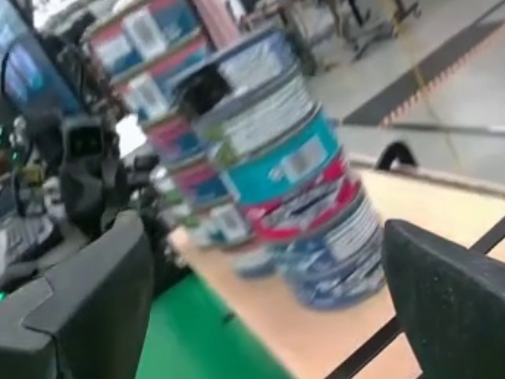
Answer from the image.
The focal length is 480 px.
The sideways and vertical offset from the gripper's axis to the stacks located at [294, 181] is 3.0 cm to the right and 6.4 cm down.
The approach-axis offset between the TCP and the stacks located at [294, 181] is 17.9 cm.
